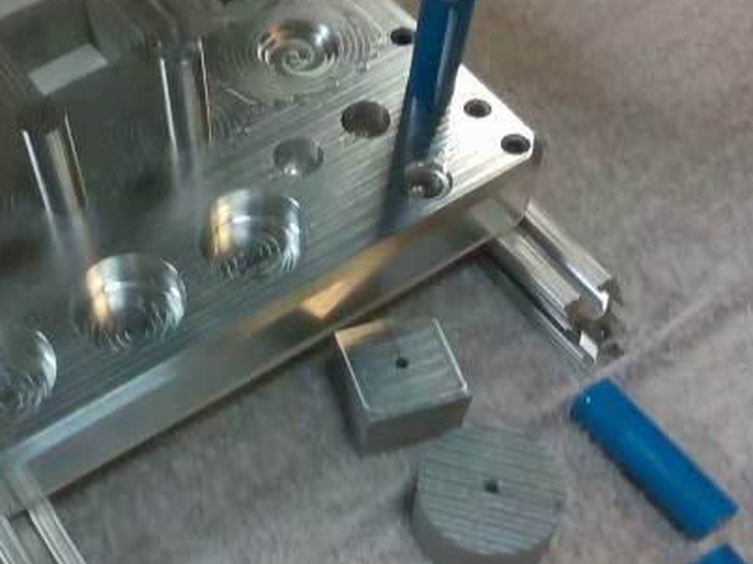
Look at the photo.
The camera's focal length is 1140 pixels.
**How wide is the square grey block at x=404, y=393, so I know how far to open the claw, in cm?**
4.3 centimetres

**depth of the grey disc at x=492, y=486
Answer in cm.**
38.6 centimetres

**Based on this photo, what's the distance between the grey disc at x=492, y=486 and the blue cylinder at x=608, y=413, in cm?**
5.9 centimetres

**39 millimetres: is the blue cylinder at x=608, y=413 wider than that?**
No

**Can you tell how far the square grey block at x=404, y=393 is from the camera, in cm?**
40.3 centimetres

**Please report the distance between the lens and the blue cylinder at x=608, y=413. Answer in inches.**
16.2 inches

